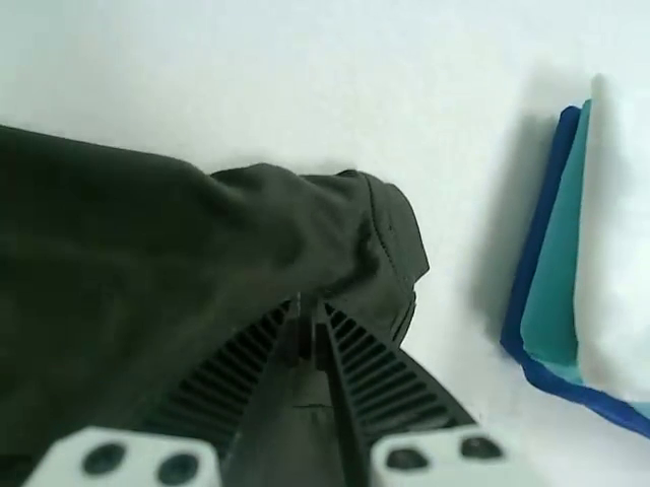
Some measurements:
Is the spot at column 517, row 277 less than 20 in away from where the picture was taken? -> yes
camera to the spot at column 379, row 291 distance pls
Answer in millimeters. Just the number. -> 201
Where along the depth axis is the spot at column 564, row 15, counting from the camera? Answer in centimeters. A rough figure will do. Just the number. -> 24
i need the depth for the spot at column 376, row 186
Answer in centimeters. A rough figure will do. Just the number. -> 21
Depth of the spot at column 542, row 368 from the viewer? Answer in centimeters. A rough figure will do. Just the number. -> 20
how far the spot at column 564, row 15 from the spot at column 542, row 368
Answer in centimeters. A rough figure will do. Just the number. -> 18
